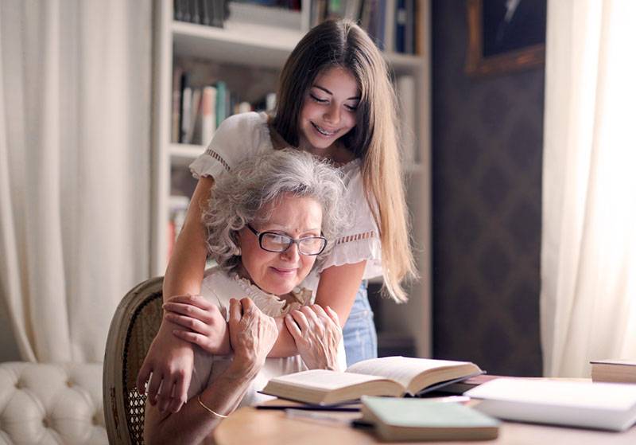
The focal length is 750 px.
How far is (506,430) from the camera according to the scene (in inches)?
38.4

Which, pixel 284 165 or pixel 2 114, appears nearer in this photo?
pixel 284 165

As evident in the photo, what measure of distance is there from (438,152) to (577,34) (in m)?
1.02

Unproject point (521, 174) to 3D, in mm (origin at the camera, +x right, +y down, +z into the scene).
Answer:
(785, -184, 2885)

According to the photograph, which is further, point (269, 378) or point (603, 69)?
point (603, 69)

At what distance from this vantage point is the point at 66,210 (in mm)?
2533

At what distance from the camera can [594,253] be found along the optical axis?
229 cm

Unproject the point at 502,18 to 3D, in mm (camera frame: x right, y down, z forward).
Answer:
(731, -809, 2965)

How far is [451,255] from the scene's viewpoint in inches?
127

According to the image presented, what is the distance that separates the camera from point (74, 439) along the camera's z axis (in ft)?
7.45

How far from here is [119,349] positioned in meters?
1.70

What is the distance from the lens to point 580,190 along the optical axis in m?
2.37

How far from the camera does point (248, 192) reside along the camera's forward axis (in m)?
1.51

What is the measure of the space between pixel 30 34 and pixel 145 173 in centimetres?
60

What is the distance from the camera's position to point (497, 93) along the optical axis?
2994mm

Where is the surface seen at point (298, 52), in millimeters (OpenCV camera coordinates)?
(-44, -386, 1703)

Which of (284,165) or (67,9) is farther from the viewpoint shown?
(67,9)

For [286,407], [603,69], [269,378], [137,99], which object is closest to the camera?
[286,407]

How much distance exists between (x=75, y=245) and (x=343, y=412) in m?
1.70

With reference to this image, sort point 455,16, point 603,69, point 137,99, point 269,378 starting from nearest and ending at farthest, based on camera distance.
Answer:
point 269,378, point 603,69, point 137,99, point 455,16

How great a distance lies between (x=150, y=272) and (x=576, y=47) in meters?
1.64

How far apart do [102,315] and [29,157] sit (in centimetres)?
58

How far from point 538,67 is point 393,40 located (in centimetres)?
66
